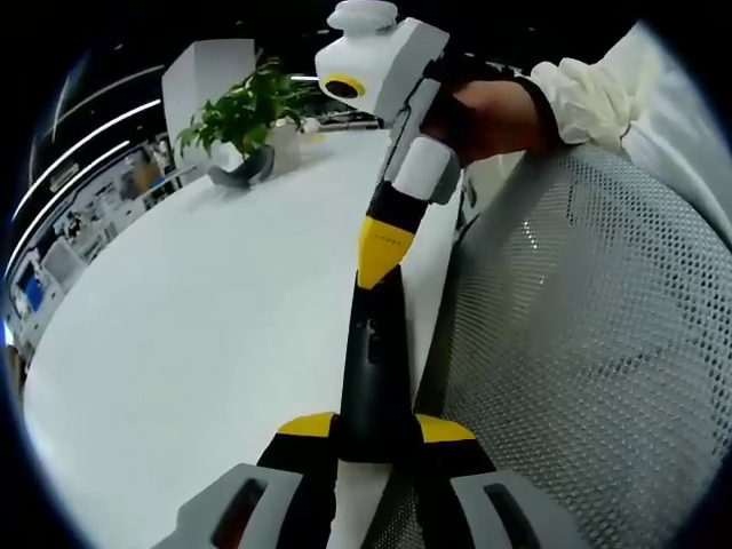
camera depth of the point at <352, 412>: 4 inches
the point at <424, 164> camera distance: 4 inches
the point at <232, 389> or the point at <193, 161> farther away: the point at <193, 161>
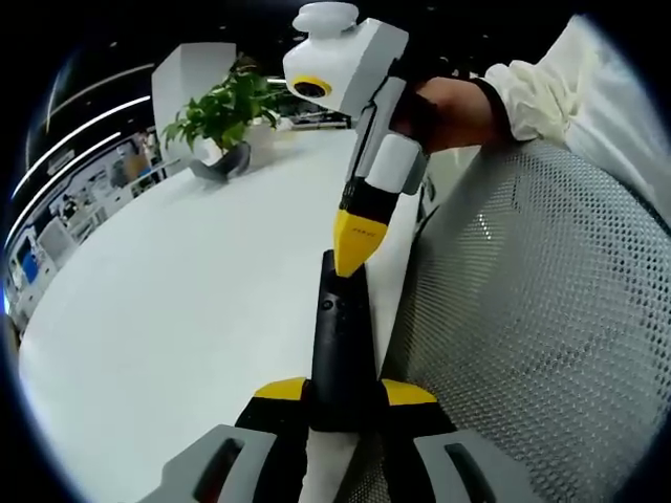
camera depth of the point at <373, 231>: 5 inches
the point at <206, 205> camera distance: 14 inches
the point at <488, 246> or the point at <384, 256> farther away: the point at <384, 256>
